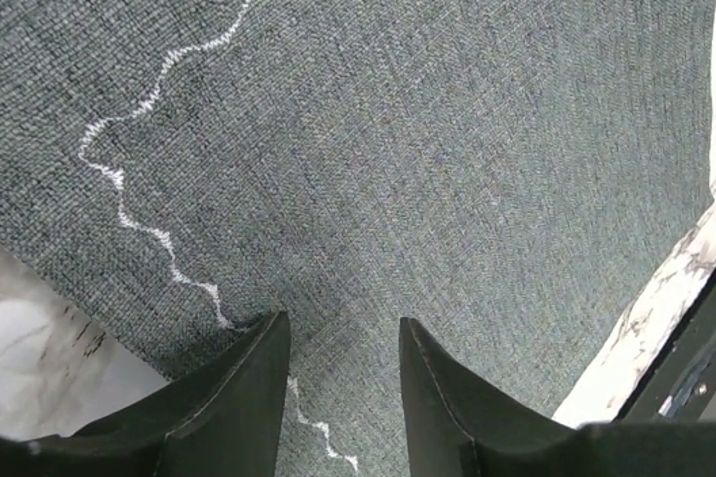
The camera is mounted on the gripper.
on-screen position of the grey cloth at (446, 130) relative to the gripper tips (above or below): Above.
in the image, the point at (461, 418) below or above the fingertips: Below.
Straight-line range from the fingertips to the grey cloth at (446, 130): 0.07 meters.
